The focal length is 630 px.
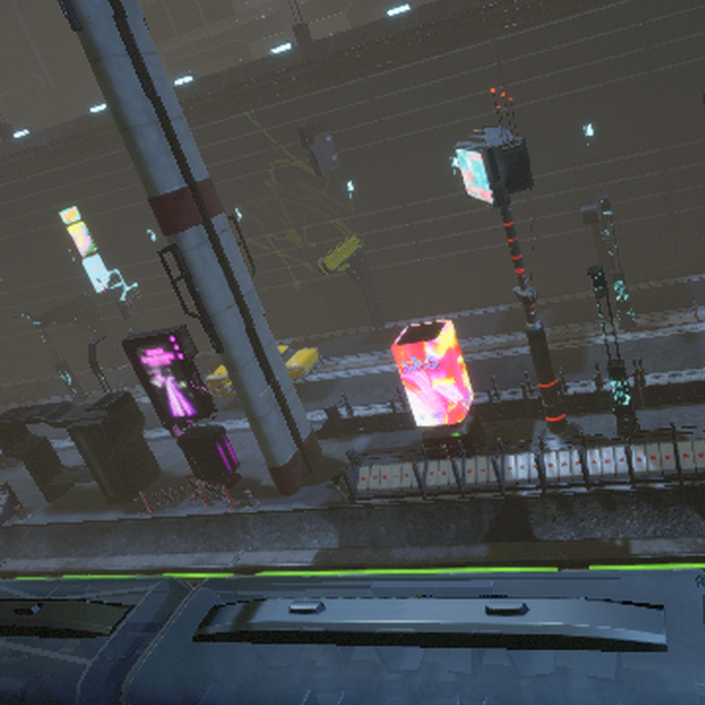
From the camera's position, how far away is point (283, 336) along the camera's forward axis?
3699cm

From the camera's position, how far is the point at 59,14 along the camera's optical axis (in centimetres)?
5039

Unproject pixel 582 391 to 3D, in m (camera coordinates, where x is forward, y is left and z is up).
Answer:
(19.53, -7.50, -1.25)

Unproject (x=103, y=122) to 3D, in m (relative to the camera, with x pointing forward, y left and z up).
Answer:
(35.13, 12.78, 12.27)

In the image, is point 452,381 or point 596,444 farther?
point 452,381

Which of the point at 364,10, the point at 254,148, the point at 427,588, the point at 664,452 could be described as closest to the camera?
the point at 427,588

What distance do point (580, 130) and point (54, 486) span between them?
2593cm

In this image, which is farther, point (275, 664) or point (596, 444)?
point (596, 444)

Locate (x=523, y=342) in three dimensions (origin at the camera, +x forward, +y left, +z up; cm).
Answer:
(2585, -734, 46)

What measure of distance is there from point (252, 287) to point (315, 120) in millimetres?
11710

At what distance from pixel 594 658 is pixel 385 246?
25.3 metres

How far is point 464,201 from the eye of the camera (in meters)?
28.7

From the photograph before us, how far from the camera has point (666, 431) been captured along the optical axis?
1741cm

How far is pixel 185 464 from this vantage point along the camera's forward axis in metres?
26.4

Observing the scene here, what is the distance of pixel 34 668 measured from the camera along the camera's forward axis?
13.1m

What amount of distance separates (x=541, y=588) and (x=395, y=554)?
4080mm

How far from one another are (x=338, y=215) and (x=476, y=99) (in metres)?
9.10

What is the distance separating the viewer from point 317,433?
79.8 feet

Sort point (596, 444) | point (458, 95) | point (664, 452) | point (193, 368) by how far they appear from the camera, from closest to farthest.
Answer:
point (664, 452), point (596, 444), point (193, 368), point (458, 95)

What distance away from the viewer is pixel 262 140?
103 feet

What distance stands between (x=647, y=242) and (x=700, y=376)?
31.1 ft

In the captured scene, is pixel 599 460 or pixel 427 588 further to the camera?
pixel 599 460

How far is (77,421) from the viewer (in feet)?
80.2
